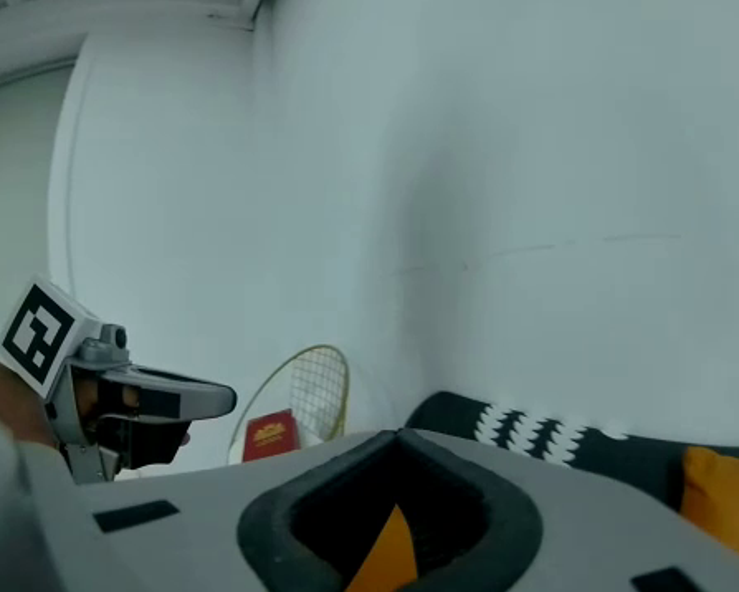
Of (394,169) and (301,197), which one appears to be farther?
(301,197)

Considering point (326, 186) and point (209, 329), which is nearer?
point (326, 186)

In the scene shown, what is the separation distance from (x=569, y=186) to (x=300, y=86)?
40.84 inches

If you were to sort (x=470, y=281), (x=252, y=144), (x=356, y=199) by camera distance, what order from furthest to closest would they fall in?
(x=252, y=144), (x=356, y=199), (x=470, y=281)

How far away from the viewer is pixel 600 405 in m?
0.28

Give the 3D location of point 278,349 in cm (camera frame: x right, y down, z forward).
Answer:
(-45.7, 26.5, 121.5)

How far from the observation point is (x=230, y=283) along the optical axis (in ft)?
3.62

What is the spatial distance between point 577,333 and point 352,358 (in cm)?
65.7

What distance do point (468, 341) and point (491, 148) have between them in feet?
1.20

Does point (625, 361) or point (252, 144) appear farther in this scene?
point (252, 144)

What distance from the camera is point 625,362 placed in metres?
0.25

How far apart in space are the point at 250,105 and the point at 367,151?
3.527 ft

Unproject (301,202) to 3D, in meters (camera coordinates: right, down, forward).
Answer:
(-0.261, -0.354, 0.920)

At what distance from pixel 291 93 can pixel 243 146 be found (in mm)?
406

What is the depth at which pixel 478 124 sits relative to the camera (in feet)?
1.21

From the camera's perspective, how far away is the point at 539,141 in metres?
0.30

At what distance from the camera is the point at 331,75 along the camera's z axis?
0.67 metres

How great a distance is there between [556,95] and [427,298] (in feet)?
1.47

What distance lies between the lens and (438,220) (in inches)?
19.01

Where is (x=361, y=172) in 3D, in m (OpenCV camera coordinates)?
(-0.026, -0.330, 0.638)

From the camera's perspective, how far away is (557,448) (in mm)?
297

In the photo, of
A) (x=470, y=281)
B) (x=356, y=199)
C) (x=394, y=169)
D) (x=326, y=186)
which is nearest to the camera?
(x=470, y=281)

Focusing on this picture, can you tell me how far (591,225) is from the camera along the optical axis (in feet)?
0.88
